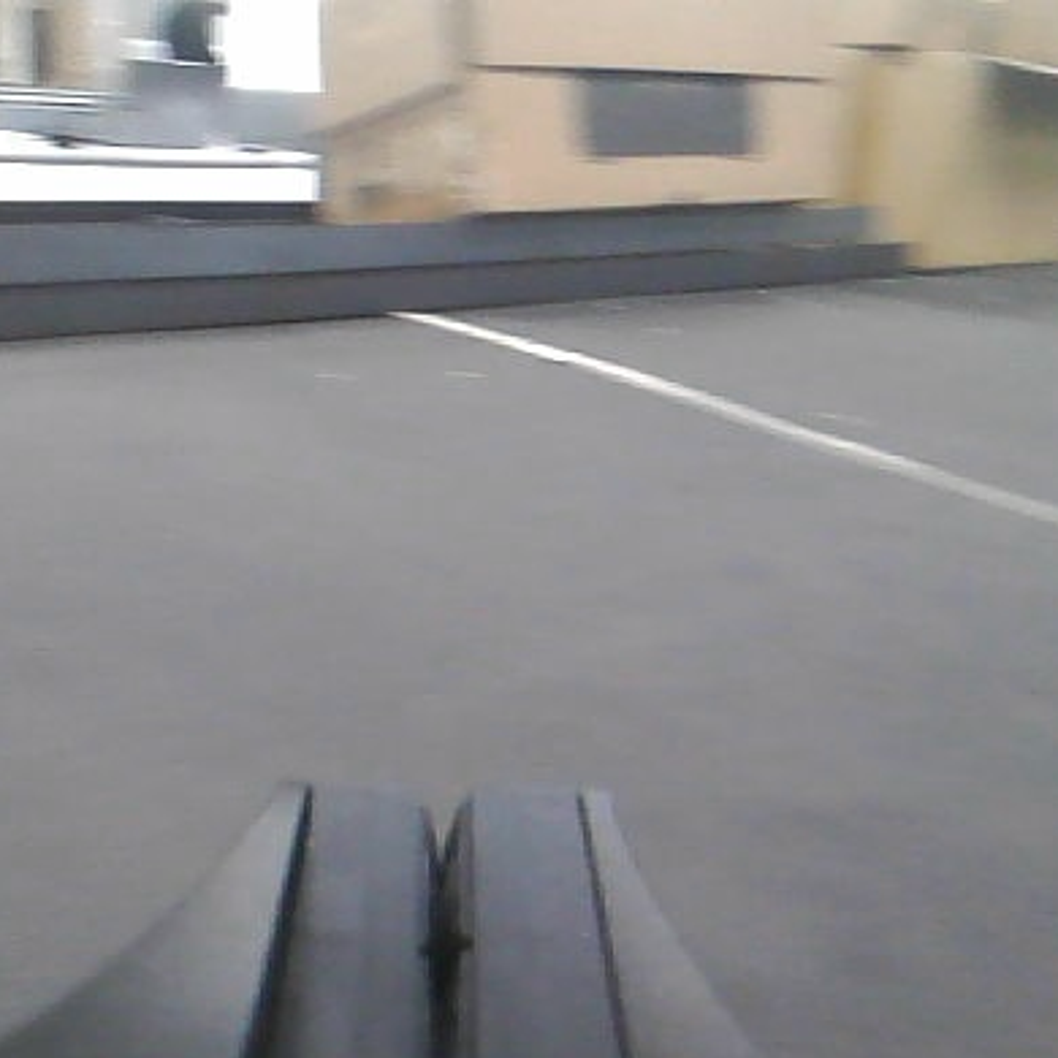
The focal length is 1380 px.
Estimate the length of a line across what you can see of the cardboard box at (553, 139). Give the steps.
True size: about 55.1 cm
Edges: (327, 152), (836, 125)
Size in the image = sqrt((836 - 327)^2 + (152 - 125)^2) = 510 px
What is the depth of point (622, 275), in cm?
139.2
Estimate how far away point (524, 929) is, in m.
0.101
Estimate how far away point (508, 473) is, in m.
0.785
